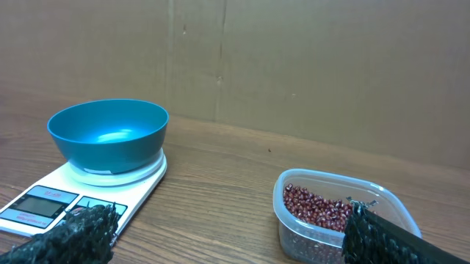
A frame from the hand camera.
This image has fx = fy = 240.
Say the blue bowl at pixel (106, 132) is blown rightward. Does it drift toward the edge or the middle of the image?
the middle
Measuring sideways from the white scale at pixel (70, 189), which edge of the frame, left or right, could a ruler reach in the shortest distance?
left
